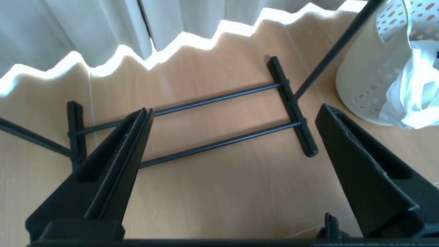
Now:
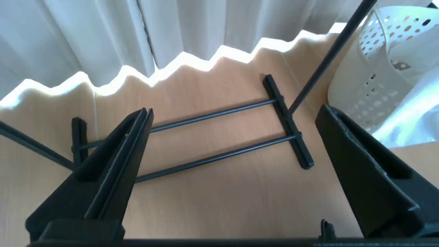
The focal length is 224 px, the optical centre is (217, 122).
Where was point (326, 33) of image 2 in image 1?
[337, 9]
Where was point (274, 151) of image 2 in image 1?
[278, 138]
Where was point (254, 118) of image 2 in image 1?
[258, 103]
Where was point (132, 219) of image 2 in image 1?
[133, 204]
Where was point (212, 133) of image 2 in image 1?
[213, 118]
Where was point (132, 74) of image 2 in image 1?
[129, 54]
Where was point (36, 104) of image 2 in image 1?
[29, 90]
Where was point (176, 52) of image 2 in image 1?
[175, 32]
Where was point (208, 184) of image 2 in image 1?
[209, 171]
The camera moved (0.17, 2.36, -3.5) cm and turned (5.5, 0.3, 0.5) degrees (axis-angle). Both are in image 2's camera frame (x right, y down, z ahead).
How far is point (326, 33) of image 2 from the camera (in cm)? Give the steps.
In image 1: (337, 9)
Lens distortion: small
Without the rotation = (337, 9) rotated by (-5.5, -0.3, -0.5) degrees = (330, 34)
Parallax in x = 330 - 326 = 4 px, too small to triangulate
Depth by eye ~ 107.3 cm
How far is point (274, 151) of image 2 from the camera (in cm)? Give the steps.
In image 1: (278, 138)
Lens distortion: small
Without the rotation = (278, 138) rotated by (-5.5, -0.3, -0.5) degrees = (278, 159)
Parallax in y = 159 - 151 = 8 px, too small to triangulate
Depth by eye ~ 83.0 cm
